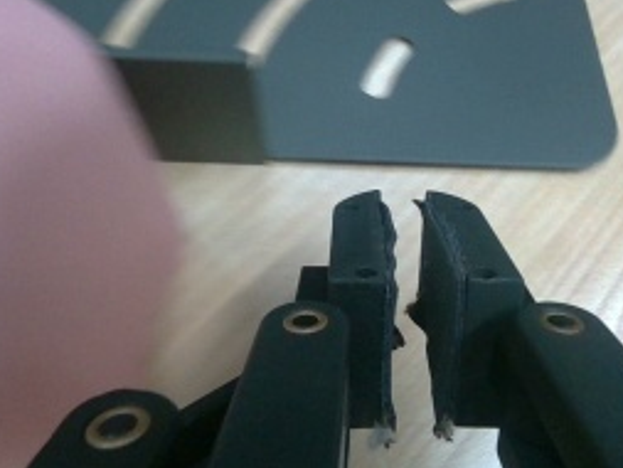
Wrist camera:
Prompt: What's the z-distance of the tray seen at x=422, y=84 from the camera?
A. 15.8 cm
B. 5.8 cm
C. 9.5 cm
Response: A

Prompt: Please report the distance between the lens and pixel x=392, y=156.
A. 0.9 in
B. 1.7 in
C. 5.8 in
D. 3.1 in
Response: C

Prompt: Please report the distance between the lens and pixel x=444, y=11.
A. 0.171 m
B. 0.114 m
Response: A

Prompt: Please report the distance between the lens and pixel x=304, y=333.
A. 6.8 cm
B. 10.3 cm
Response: A

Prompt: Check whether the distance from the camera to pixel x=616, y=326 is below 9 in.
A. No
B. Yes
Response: B

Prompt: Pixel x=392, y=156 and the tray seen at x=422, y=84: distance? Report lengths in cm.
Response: 2.8 cm.

